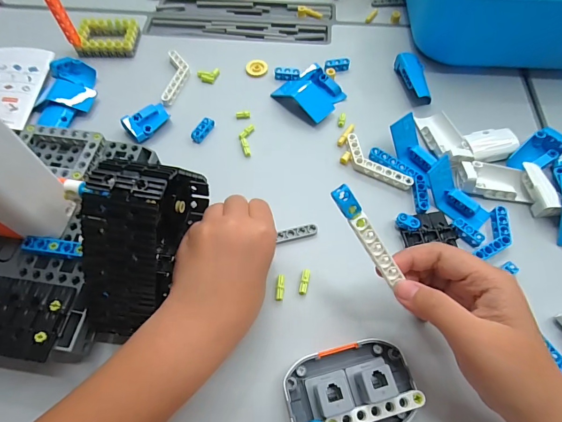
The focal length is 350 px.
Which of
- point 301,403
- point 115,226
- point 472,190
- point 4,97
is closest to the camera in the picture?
point 115,226

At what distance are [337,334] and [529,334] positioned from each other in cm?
12.9

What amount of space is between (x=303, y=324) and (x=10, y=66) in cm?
42.4

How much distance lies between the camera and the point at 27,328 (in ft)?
0.74

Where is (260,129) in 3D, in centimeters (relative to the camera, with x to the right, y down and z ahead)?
(-2.2, -8.6, 37.4)

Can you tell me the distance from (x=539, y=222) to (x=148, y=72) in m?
0.44

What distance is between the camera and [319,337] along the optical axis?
278mm

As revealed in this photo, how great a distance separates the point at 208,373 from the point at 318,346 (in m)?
0.09

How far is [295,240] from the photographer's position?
1.030 feet

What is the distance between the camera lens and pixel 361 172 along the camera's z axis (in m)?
0.35

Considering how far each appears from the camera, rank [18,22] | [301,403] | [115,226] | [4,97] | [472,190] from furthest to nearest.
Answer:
[18,22], [4,97], [472,190], [301,403], [115,226]

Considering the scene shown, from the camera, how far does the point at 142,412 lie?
0.652ft

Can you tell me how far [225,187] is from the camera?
33.6 centimetres

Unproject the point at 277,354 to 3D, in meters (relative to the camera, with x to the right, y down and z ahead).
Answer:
(-0.003, 0.111, 0.271)

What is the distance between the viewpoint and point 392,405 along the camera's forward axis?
0.24 meters

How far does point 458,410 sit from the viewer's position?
10.06 inches

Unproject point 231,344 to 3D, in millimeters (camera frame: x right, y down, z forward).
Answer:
(-32, 86, 228)

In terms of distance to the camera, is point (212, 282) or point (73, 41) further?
point (73, 41)

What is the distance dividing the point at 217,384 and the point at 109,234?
136 millimetres

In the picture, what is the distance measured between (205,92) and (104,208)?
0.23m

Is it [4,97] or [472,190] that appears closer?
[472,190]

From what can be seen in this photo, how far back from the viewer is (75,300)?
24.0cm
